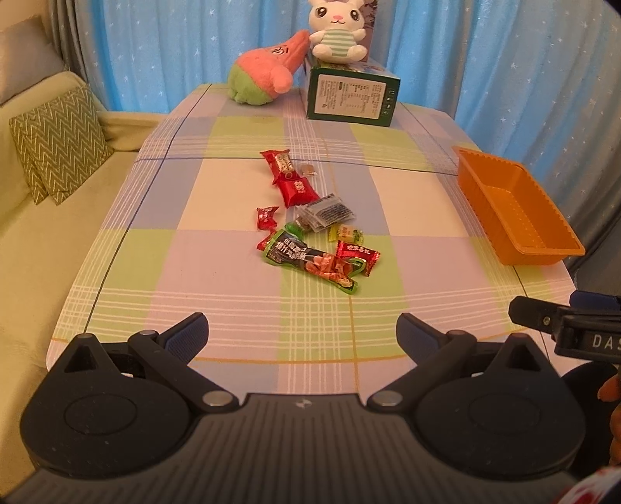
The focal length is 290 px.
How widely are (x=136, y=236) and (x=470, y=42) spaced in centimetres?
103.3

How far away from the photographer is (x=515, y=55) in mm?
602

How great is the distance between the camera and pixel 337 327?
0.298 meters

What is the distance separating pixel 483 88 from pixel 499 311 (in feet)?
2.796

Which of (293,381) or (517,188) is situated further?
(517,188)

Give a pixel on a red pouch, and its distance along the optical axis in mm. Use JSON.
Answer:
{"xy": [296, 190], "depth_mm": 398}

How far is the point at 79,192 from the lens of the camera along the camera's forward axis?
2.862 ft

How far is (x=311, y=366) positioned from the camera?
0.267 m

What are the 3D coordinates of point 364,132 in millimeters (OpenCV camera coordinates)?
(135, -248, 596)

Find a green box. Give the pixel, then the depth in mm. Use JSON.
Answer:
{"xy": [351, 97], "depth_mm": 576}

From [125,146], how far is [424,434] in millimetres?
1391

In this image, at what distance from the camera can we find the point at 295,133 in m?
0.559

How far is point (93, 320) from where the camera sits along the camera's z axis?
0.261 m

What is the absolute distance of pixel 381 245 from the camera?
1.261 feet

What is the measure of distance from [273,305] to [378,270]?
138mm

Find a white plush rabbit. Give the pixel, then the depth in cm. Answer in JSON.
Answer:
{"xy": [337, 30], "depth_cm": 49.3}

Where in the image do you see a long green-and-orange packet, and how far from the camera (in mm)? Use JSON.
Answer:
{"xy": [310, 263], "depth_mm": 326}

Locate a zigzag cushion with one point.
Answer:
[58, 141]

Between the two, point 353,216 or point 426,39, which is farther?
point 426,39

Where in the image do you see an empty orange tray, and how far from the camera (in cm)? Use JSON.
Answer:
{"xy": [516, 209], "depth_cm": 48.7}

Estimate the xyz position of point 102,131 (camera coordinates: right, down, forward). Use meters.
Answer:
(-0.907, -0.516, 1.010)

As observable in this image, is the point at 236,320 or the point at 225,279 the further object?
the point at 225,279

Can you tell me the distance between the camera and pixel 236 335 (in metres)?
0.281
